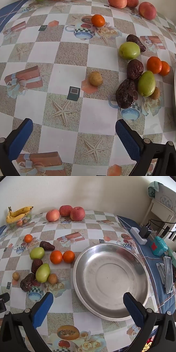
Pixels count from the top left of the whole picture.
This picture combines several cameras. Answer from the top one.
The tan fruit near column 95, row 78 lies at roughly 0.16 m from the camera.
